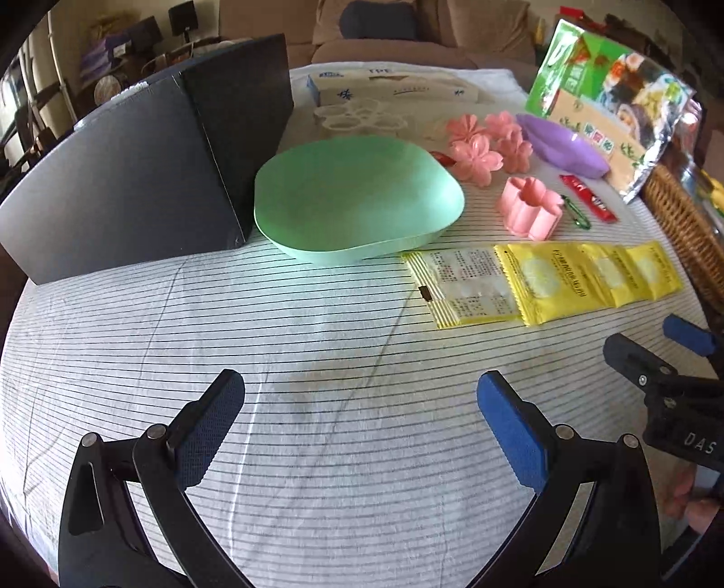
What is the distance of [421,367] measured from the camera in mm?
126

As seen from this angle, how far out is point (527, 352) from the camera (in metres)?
0.127

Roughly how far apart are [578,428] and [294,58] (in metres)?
1.234

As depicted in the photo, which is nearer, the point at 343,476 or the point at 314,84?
the point at 343,476

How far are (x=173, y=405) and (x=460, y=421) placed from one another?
144mm

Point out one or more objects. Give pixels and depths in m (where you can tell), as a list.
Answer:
- black box (136, 181): 0.113 m
- white ring mould (358, 116)

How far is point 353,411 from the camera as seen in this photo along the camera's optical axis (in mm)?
116

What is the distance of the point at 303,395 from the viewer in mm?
120

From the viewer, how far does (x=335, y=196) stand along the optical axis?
19.2 cm

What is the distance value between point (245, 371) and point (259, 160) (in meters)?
0.162

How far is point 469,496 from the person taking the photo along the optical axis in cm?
9.0

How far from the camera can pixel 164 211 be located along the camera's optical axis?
13.6cm

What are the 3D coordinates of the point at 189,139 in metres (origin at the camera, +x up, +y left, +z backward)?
(0.074, 0.083, -0.102)

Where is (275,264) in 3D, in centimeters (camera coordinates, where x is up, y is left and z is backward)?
(1.7, 5.0, -16.3)

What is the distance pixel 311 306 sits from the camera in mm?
146

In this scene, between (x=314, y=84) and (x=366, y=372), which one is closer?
(x=366, y=372)

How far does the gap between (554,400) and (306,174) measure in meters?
0.225

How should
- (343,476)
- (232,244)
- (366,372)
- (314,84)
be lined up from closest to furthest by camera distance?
(343,476)
(366,372)
(232,244)
(314,84)
